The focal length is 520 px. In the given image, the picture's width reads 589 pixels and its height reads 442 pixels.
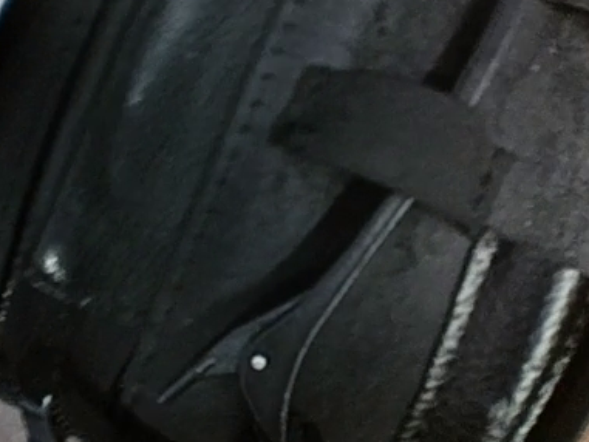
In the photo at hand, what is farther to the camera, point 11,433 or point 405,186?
point 11,433

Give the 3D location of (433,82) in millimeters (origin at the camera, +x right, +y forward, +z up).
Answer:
(25, 88, 24)

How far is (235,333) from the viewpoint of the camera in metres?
0.094

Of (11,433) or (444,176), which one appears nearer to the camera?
(444,176)

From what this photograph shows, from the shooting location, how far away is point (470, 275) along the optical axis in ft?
0.299

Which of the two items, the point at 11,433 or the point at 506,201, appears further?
the point at 11,433

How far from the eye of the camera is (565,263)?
8.8 centimetres

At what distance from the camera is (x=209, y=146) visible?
0.298 feet

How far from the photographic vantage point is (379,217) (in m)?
0.090

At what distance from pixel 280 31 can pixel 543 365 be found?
79mm

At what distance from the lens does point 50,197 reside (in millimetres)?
92

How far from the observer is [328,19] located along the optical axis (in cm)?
8.8

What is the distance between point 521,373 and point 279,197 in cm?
5.6

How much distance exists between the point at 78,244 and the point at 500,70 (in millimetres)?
85

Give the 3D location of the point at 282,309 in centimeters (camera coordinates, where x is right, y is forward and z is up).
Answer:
(-0.2, 9.3, -1.6)

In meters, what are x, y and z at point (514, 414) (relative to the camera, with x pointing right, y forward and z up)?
(0.042, 0.090, -0.038)

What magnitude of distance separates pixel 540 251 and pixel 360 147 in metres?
0.038

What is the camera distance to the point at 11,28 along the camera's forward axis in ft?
0.280

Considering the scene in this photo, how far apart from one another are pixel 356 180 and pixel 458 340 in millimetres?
35

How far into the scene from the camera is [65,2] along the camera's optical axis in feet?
0.282

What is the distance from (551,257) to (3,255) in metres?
0.105
